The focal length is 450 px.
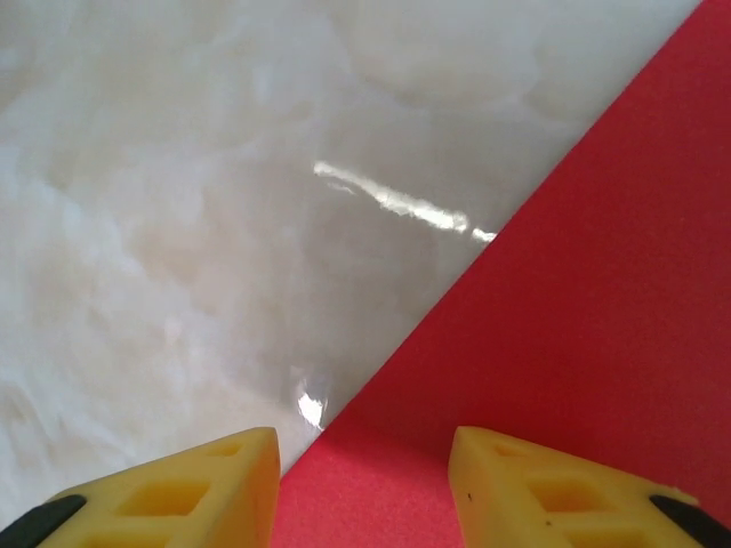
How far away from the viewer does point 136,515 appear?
2.51 inches

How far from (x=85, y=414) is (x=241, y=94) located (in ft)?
0.343

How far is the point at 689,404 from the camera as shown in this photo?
76mm

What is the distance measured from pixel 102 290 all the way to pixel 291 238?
62 mm

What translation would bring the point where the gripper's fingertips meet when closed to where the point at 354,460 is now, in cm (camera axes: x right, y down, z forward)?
(-0.3, 0.6, 0.7)

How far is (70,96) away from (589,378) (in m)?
0.139

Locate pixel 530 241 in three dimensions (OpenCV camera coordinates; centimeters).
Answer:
(2.9, -0.7, 8.0)

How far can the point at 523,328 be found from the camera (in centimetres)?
8.3

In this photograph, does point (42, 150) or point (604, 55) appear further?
point (42, 150)

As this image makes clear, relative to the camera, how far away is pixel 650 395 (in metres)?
0.078

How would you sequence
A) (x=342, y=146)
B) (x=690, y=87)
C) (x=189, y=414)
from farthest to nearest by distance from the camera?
(x=189, y=414) → (x=342, y=146) → (x=690, y=87)

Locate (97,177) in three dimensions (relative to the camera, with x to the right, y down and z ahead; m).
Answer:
(-0.070, -0.026, 0.116)

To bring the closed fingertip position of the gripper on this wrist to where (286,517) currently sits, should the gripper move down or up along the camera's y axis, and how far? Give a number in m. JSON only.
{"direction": "down", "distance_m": 0.024}

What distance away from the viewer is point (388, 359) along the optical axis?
0.095 m

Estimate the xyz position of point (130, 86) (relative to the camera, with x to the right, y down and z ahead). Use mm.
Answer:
(-57, -47, 108)

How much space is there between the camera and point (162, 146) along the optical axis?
0.107 m

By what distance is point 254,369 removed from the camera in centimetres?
10.8

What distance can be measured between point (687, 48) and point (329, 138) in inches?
2.45

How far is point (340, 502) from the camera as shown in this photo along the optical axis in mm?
104

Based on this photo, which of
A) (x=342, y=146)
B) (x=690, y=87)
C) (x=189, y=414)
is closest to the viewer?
(x=690, y=87)

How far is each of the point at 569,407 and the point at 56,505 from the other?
8.4cm

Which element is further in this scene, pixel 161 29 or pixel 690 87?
pixel 161 29

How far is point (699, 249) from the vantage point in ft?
0.234

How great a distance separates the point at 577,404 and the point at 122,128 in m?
0.120

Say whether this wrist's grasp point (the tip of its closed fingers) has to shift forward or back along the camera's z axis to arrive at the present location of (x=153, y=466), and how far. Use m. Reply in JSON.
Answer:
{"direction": "back", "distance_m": 0.021}

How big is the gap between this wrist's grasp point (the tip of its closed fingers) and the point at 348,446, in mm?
9
